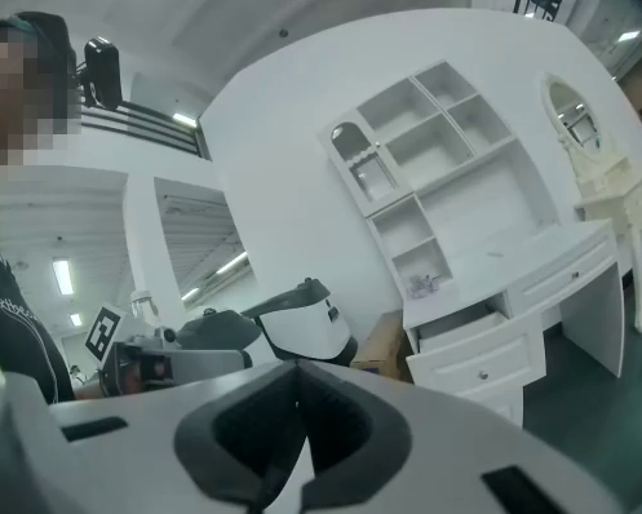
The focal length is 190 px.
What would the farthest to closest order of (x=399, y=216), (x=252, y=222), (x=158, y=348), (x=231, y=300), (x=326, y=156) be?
(x=231, y=300) → (x=252, y=222) → (x=326, y=156) → (x=399, y=216) → (x=158, y=348)

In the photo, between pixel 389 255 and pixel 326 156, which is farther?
pixel 326 156

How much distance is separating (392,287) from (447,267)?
1.278 feet

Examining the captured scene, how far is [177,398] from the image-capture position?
48mm

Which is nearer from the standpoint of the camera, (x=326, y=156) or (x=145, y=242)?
(x=145, y=242)

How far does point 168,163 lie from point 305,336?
192.0 cm

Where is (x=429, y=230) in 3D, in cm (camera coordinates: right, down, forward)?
(61.4, -15.3, 104.8)

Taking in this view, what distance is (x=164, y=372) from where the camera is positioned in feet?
0.431

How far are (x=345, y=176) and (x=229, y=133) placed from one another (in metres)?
1.628

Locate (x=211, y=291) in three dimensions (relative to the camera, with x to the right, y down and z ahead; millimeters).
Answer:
(-3057, 945, 4879)

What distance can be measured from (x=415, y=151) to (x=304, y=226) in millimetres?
953

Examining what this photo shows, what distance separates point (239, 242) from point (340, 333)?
320.5 centimetres

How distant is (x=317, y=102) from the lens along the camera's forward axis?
54.78 inches

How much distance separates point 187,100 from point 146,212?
8.538ft

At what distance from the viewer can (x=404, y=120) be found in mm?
1176

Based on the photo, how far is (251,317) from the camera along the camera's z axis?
953 millimetres

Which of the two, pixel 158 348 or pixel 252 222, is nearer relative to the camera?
pixel 158 348

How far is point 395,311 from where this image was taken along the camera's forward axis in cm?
120.3

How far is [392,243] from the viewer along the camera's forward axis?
4.170 feet

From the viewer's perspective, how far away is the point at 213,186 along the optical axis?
182.3 cm

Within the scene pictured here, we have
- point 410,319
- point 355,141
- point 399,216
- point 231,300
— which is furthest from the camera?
point 231,300

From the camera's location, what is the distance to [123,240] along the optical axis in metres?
1.891

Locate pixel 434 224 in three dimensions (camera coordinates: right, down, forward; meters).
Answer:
(0.717, -0.211, 1.158)
